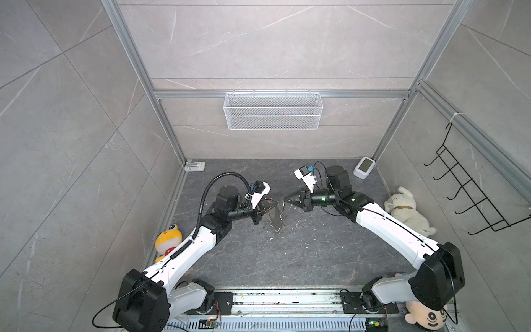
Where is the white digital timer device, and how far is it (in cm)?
(362, 170), 112.5 cm
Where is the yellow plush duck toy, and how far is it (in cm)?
(166, 240), 83.1 cm
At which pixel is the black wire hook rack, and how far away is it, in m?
(479, 202), 0.642 m
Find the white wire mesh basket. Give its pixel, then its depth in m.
(250, 113), 0.904 m
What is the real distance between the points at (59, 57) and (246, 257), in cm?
86.9
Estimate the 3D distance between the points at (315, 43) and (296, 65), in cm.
10.6
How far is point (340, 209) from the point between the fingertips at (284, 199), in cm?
20.0
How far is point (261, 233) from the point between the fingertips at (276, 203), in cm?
26.1
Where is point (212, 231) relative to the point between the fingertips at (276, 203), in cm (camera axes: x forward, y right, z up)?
-17.9, -18.4, -5.4
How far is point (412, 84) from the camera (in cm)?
91.2
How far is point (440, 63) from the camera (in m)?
0.82
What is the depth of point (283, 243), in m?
0.90
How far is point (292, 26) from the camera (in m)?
0.74
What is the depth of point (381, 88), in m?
0.94
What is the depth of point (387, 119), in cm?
106.5
